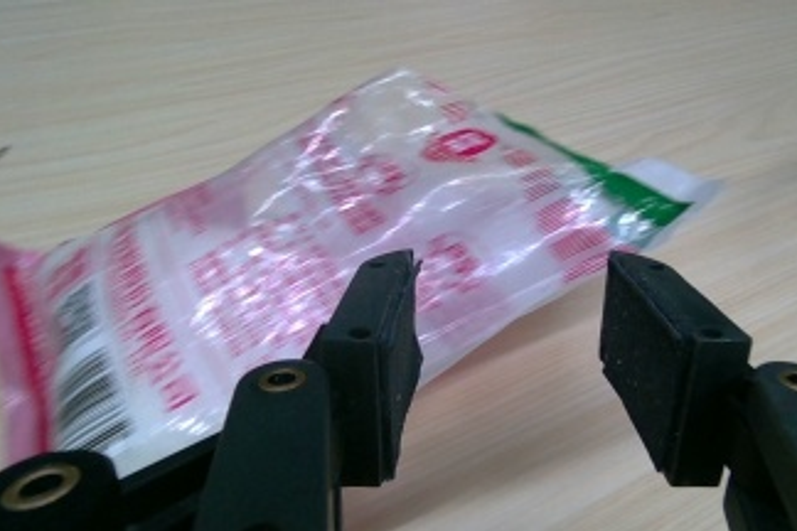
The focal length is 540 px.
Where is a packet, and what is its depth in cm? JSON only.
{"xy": [185, 296], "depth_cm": 14.8}
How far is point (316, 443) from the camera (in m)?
0.062
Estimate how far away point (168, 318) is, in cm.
14.6
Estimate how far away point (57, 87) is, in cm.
30.8
